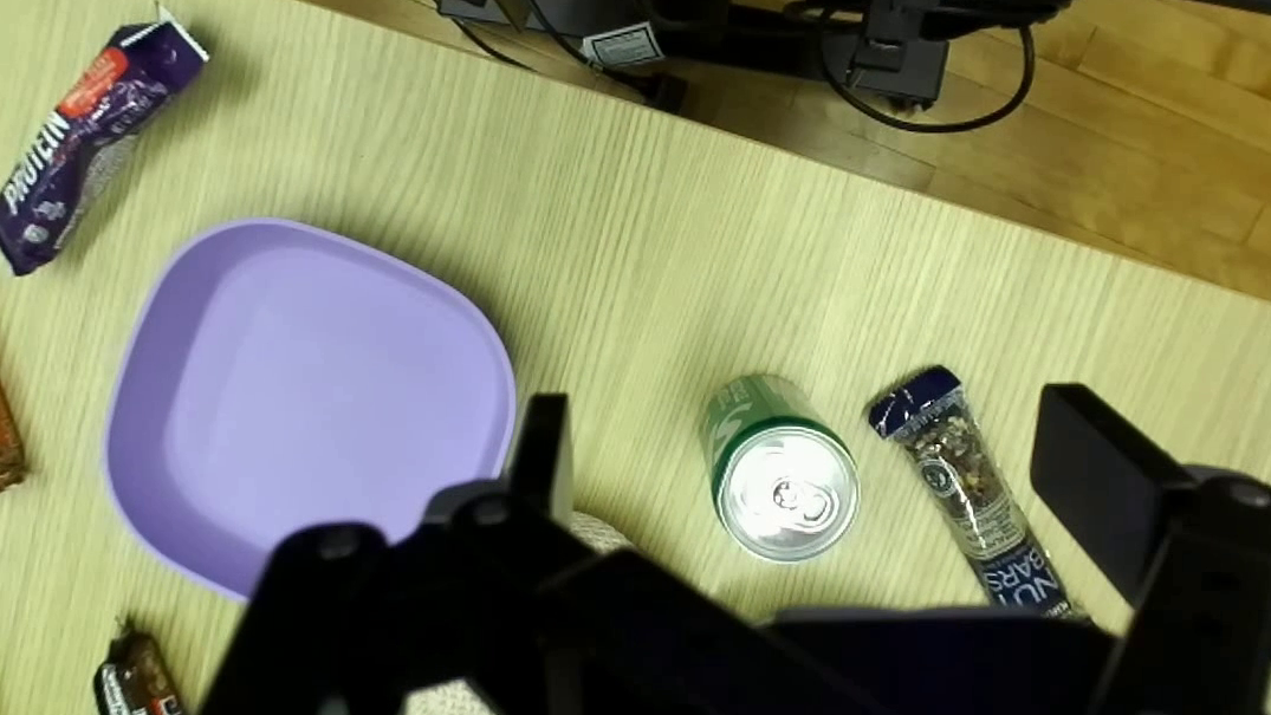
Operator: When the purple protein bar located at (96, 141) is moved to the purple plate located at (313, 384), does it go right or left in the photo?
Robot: right
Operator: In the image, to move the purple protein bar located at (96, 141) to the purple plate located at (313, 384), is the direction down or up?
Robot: down
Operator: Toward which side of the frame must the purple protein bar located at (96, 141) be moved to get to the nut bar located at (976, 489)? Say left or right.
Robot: right
